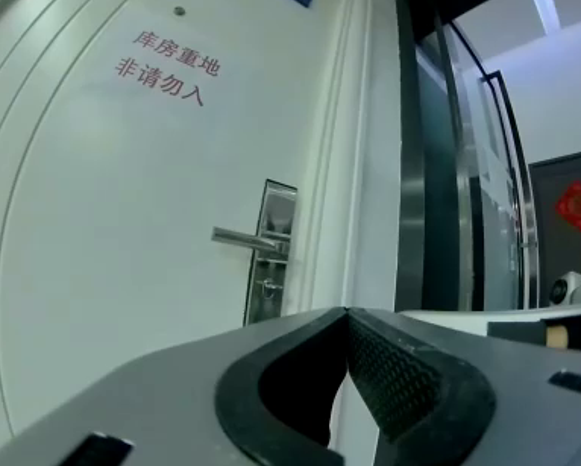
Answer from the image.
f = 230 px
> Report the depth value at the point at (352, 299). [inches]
19.5 inches
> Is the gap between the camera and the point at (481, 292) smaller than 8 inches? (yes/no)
no
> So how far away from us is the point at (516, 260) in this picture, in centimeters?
76.9 centimeters
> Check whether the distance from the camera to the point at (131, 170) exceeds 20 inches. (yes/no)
no
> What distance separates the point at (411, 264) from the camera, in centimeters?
54.4 centimeters
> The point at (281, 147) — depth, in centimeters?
47.4 centimeters
